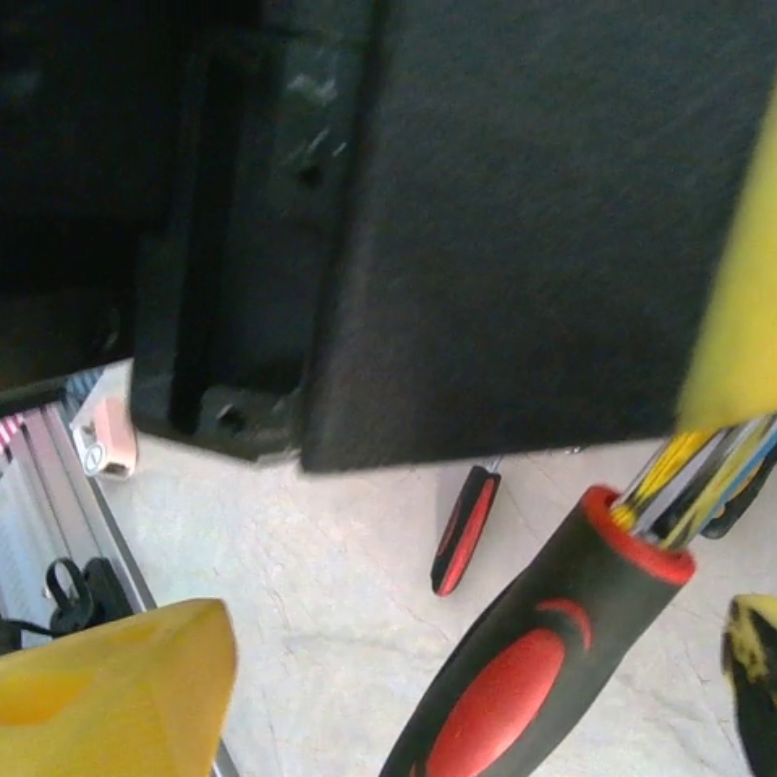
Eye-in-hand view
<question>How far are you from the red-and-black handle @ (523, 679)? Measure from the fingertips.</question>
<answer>1.2 cm</answer>
